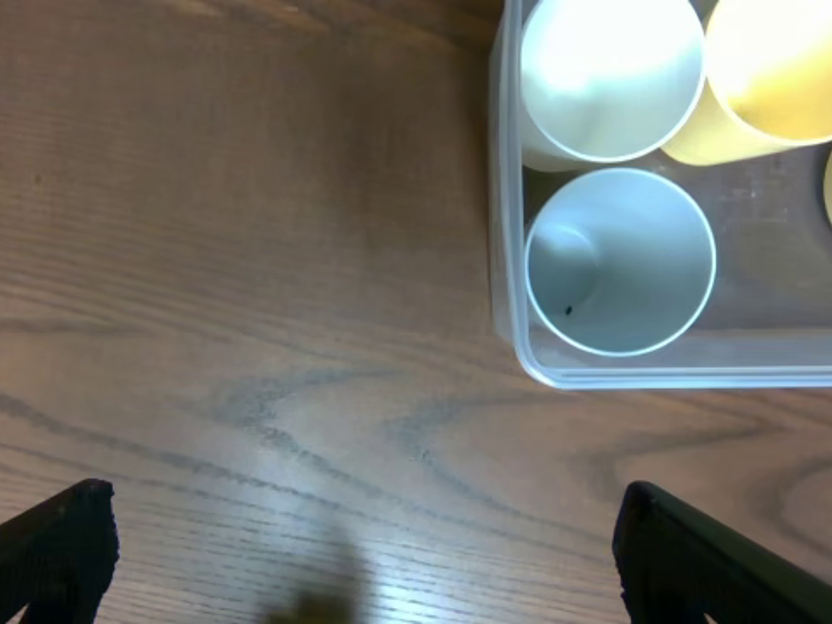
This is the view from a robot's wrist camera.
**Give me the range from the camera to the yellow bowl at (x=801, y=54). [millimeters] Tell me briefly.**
Estimated at 241 mm.

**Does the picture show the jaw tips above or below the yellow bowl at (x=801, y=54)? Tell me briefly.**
The jaw tips appear below the yellow bowl at (x=801, y=54) in the picture.

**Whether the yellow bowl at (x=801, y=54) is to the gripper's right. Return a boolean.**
true

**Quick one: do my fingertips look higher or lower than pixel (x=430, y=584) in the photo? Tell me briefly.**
The fingertips are higher in the photo.

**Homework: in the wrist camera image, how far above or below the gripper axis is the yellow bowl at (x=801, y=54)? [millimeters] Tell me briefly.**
Around 66 mm up, I think.

